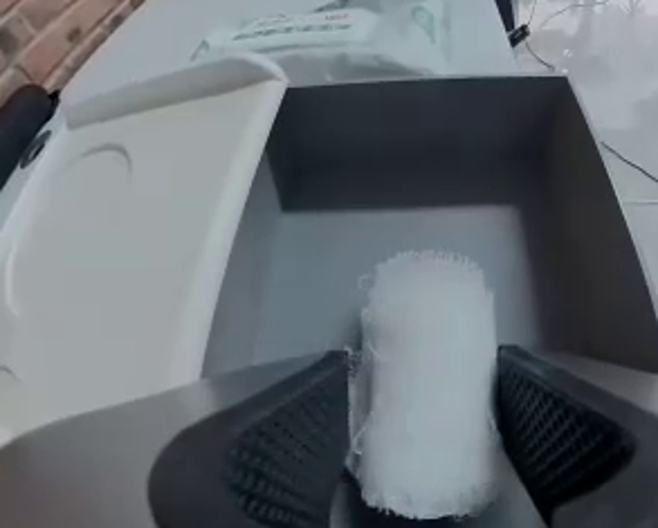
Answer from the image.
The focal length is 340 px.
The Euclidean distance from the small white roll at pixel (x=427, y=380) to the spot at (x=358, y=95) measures 4 inches.
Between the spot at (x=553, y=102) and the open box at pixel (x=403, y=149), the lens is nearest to the spot at (x=553, y=102).
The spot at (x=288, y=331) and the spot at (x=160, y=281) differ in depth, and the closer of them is the spot at (x=160, y=281).
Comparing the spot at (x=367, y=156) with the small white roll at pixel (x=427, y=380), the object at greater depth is the spot at (x=367, y=156).
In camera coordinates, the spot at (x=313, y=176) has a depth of 6 inches.
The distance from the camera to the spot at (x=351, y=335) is 6 inches.
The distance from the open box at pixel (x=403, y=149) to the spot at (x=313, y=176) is 2 inches.
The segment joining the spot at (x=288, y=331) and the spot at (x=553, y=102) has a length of 6 inches.
